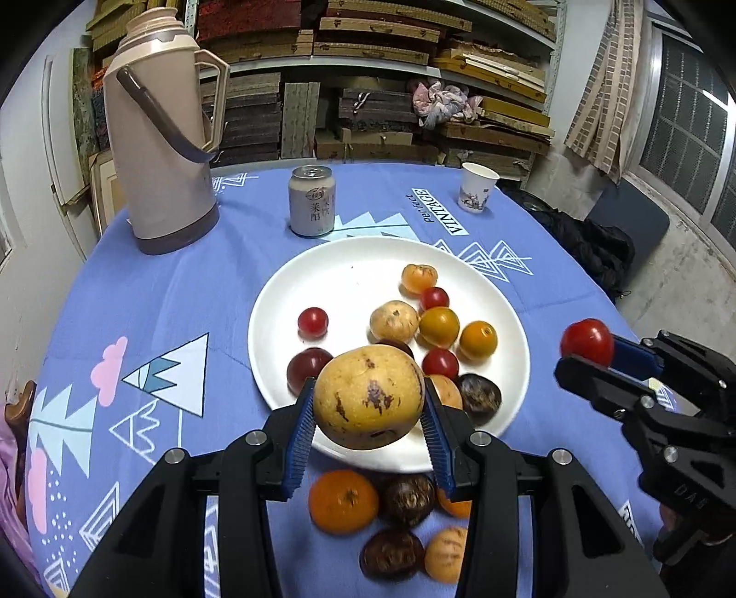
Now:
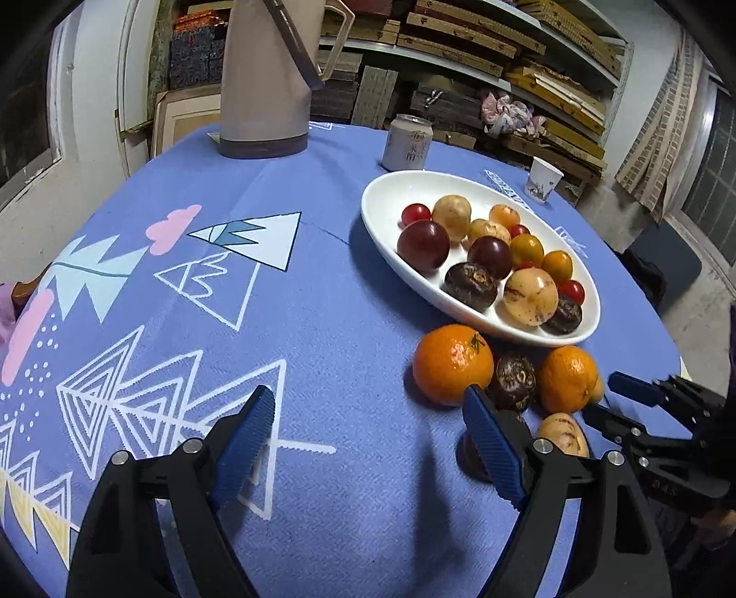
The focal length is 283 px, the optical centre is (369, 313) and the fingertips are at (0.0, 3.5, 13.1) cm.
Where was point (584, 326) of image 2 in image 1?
[506, 408]
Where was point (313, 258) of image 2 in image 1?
[222, 397]
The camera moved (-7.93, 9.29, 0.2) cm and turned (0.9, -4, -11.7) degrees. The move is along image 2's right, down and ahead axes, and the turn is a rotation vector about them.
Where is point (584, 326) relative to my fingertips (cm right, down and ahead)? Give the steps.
In image 1: (506, 408)
Lens distortion: too large to triangulate
Estimated depth ≈ 19.1 cm
Right of the camera ≈ 18.4 cm
Down from the camera ≈ 1.1 cm
From the fingertips = (right, down, depth) − fingertips = (18.4, 1.1, 19.1) − (0.0, 3.5, 13.1) = (18.4, -2.4, 6.0) cm
Between the fingers? no
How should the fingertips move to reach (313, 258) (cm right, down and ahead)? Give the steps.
In image 1: (222, 397)
Lens distortion: too large to triangulate
Estimated depth ≈ 22.0 cm
Right of the camera ≈ -4.5 cm
Down from the camera ≈ -4.4 cm
From the fingertips = (right, down, depth) − fingertips = (-4.5, -4.4, 22.0) − (0.0, 3.5, 13.1) = (-4.5, -7.9, 8.9) cm
Between the fingers? no
